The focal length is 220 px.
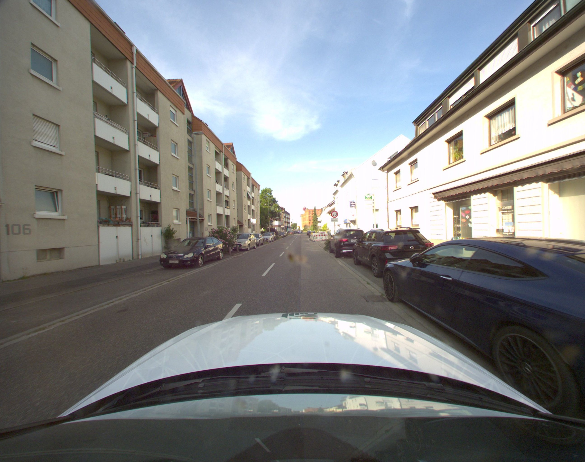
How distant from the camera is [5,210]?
7680mm

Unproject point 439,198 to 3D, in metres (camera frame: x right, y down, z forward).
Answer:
(8.14, -1.77, 12.52)

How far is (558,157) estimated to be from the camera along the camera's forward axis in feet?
21.3

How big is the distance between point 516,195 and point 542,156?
1.42m

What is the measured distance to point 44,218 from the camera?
28.7 ft

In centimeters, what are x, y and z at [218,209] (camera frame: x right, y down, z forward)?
(-980, -245, 2742)

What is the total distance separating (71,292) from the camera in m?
6.33

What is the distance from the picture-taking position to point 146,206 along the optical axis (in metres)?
16.4

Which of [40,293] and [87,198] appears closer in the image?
[40,293]

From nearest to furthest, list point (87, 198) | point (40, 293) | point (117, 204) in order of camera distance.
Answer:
point (40, 293), point (87, 198), point (117, 204)

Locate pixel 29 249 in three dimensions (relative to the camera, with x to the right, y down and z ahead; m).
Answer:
(-10.13, 0.74, 8.30)

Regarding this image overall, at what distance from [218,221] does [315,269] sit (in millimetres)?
23553

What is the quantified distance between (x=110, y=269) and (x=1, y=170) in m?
4.89

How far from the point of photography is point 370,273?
7241mm

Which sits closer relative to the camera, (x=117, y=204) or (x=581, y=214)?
(x=581, y=214)

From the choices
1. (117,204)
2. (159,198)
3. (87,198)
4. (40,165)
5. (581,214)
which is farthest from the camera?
(159,198)

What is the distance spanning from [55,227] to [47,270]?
1753 millimetres

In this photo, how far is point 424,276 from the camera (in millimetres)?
3403

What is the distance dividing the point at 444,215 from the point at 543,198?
5.04 m

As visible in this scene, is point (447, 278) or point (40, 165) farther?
point (40, 165)

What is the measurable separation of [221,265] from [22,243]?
7.10 m

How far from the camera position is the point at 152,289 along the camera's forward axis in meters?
6.48

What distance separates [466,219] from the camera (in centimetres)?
1107
